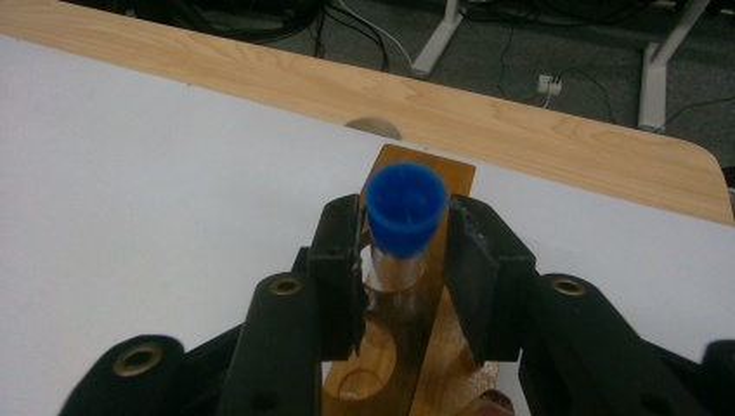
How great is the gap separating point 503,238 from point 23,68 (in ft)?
1.40

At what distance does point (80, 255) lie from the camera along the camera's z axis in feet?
0.70

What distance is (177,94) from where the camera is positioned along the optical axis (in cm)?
29.8

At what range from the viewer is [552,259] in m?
0.21

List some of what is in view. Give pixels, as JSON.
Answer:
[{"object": "tube", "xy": [403, 227]}]

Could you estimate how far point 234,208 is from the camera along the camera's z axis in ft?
0.76

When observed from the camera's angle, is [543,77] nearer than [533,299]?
No

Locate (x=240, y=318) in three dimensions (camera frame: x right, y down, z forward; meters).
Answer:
(-0.064, 0.056, 0.190)

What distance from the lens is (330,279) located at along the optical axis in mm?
71

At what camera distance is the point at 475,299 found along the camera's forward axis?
7.7 centimetres

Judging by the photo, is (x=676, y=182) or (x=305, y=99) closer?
(x=676, y=182)

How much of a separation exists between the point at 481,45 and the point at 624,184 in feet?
4.46

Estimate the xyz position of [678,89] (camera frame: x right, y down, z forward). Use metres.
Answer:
(1.073, -0.407, 1.287)

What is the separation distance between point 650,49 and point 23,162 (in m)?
1.75

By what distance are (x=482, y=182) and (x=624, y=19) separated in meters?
1.79

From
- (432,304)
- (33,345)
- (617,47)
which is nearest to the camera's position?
(432,304)

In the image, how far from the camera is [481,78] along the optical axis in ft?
4.36

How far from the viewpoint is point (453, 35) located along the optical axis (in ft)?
4.89
